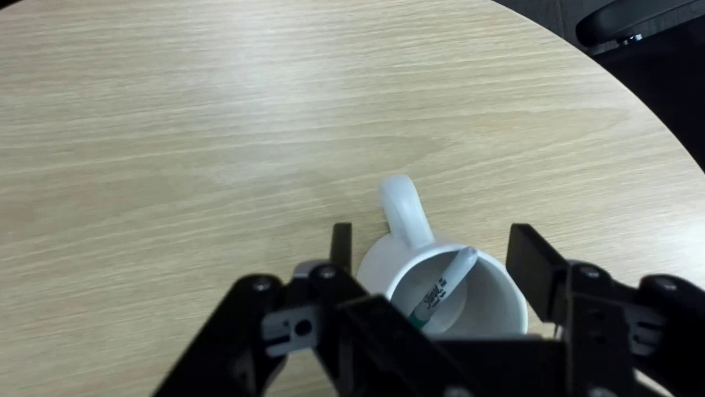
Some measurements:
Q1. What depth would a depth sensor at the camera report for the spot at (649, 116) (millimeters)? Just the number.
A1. 358

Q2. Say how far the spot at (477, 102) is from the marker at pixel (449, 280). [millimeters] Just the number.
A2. 180

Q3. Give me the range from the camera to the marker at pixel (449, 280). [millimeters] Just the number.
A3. 226

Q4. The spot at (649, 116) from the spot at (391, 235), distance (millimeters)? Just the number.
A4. 263

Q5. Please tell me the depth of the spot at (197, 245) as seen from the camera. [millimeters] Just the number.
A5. 317

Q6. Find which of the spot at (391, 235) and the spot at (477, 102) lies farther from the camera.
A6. spot at (477, 102)

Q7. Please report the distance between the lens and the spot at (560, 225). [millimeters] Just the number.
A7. 347

